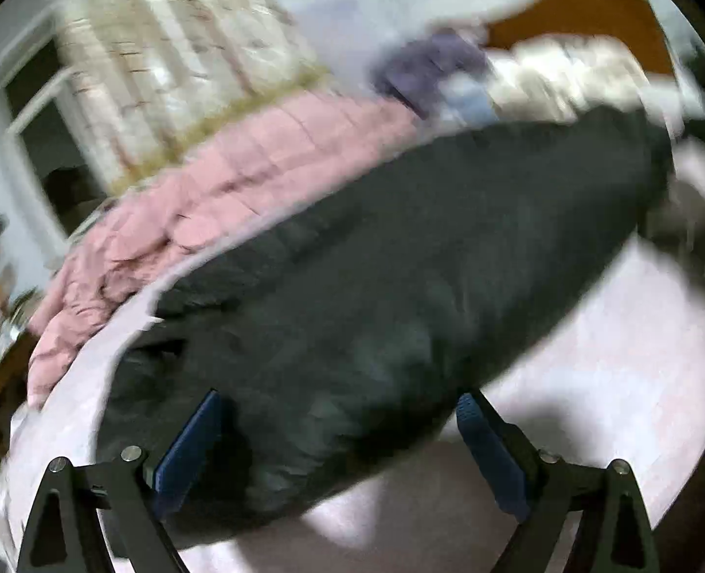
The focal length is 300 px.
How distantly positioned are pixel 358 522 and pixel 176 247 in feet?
2.64

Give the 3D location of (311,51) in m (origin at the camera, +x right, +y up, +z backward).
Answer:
(-0.181, 1.163, -1.131)

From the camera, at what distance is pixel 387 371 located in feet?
0.34

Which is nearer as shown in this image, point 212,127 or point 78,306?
point 78,306

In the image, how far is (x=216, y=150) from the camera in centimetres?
64.5

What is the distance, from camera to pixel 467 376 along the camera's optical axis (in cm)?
10.7

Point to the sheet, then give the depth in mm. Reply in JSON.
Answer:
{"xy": [583, 380], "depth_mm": 95}

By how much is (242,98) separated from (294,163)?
76.7 cm

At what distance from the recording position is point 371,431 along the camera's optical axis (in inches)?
3.83

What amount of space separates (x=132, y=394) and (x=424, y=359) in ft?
0.50

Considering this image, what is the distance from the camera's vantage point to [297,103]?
0.67 metres

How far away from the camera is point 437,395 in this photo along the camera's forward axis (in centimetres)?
10.3

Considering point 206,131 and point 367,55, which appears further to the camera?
point 367,55

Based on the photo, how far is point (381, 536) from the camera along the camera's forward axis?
0.08 metres

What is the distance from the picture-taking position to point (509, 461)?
0.06 m

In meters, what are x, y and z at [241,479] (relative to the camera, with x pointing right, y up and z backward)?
(-0.041, -0.072, -0.091)

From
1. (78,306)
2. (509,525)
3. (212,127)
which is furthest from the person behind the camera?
(212,127)

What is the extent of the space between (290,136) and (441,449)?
2.322ft

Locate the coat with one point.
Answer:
[387,283]
